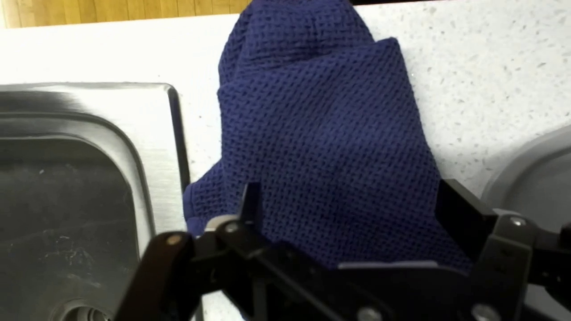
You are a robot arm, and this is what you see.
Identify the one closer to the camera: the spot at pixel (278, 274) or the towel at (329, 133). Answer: The spot at pixel (278, 274).
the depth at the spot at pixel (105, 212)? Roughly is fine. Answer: 396 mm.
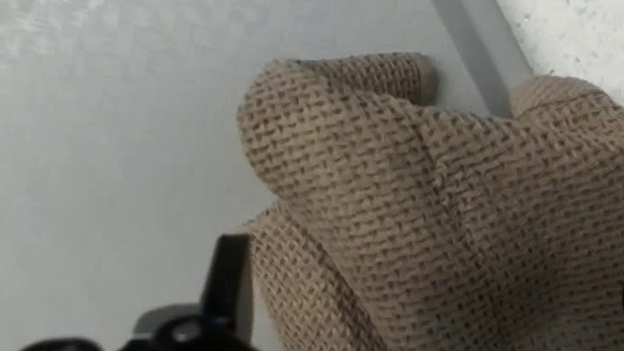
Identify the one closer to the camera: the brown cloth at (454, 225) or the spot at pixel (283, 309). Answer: The brown cloth at (454, 225).
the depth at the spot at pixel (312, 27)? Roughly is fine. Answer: 302 mm.
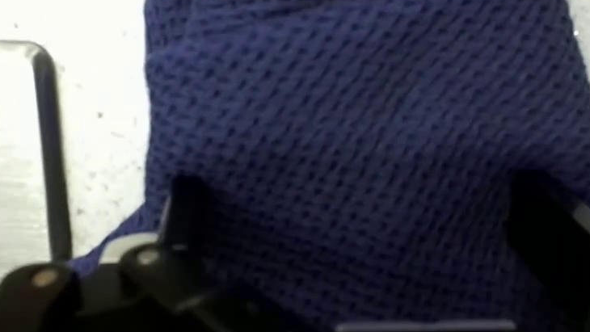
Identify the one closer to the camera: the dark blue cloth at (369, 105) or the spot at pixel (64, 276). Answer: The spot at pixel (64, 276).
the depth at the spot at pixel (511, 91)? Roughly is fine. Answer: 149 mm.
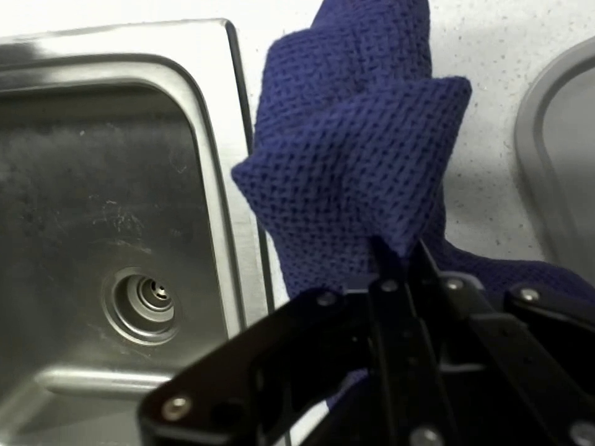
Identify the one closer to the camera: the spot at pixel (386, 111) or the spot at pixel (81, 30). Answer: The spot at pixel (386, 111).
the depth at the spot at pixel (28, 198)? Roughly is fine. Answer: 584 mm.
